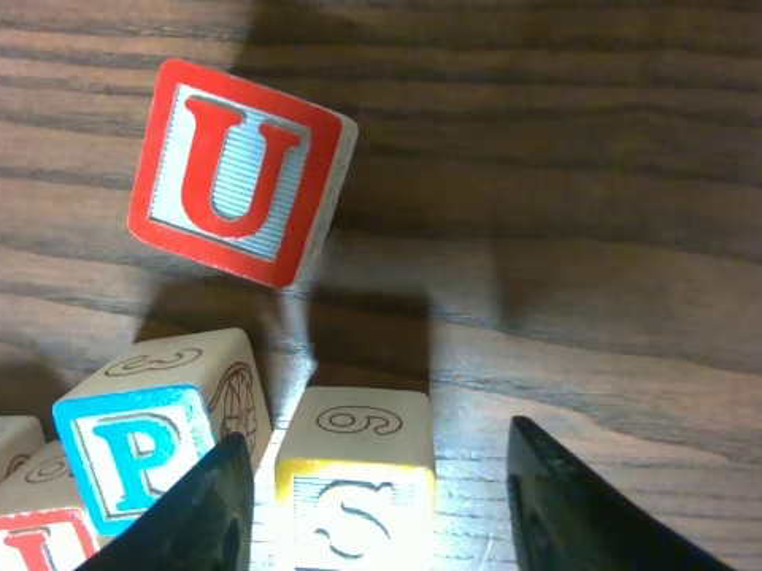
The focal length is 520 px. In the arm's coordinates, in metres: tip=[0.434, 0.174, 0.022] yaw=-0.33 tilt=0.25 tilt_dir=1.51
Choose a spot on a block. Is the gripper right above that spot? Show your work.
Block: pixel (248, 148)
Where the gripper would land: (363, 471)
Error right in the image: about -0.018 m
Error up in the image: about 0.057 m
Image right, in the arm's axes = (cos(yaw), sin(yaw)) = (cos(-0.33), sin(-0.33)) = (0.946, -0.324)
Image up, in the arm's axes = (-sin(yaw), cos(yaw)) = (0.324, 0.946)
Move = error right * image right + error up * image up = -0.018 * (0.946, -0.324) + 0.057 * (0.324, 0.946) = (0.001, 0.060) m
Goal = tip + move = (0.434, 0.174) + (0.001, 0.060) = (0.435, 0.234) m
Length of the move = sqrt(0.001^2 + 0.060^2) = 0.060 m
Lined up (within 0.02 m)? 0.060 >= 0.02, so no
